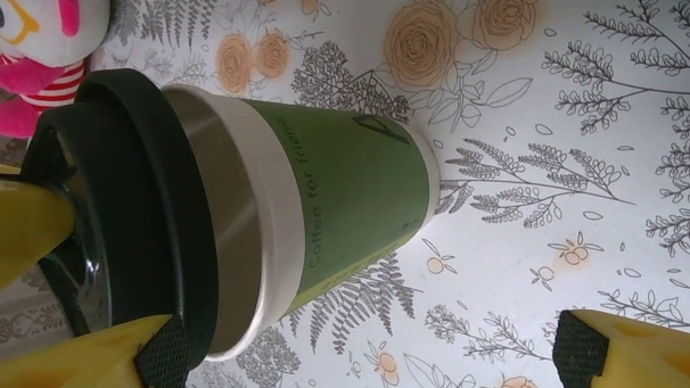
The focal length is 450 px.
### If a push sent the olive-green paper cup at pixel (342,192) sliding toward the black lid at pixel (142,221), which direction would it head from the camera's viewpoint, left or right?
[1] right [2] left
2

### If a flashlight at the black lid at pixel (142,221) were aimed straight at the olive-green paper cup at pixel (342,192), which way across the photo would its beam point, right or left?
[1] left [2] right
2

